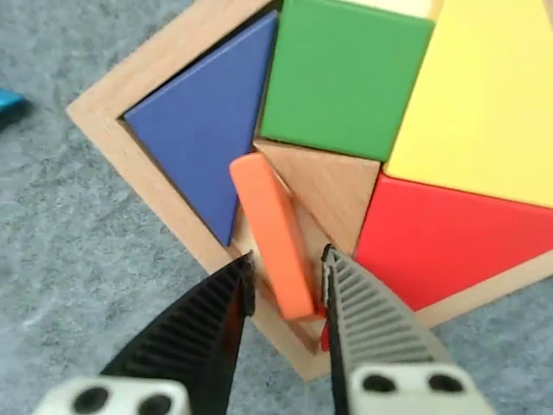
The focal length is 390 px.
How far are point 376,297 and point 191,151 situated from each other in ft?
0.207

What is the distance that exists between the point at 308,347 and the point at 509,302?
73 millimetres

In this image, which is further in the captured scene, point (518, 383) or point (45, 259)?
point (518, 383)

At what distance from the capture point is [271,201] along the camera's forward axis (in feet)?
0.355

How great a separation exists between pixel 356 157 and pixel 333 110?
15mm

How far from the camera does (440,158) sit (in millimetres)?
107

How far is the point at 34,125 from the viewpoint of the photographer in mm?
115

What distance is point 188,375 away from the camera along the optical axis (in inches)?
3.22

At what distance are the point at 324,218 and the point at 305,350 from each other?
0.176 ft

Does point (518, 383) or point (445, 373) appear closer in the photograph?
point (445, 373)

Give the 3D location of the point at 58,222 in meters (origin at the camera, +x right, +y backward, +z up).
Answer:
(-0.071, -0.129, -0.005)

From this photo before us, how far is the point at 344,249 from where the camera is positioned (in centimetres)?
12.1

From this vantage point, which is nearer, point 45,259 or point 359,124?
point 359,124

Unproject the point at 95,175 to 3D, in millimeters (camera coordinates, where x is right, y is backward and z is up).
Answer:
(-56, -122, 10)

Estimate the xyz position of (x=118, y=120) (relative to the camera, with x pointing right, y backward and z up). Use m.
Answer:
(-0.043, -0.106, 0.024)

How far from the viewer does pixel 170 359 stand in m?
0.085

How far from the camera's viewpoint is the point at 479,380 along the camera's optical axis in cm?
15.5

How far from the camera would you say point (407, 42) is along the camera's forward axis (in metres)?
0.094

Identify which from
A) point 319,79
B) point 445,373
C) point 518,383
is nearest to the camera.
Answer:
point 445,373

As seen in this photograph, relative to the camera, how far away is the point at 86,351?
0.501ft

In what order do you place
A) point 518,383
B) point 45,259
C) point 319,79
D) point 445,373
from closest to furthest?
1. point 445,373
2. point 319,79
3. point 45,259
4. point 518,383

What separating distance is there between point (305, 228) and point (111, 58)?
0.073 m

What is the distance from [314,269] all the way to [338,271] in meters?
0.015
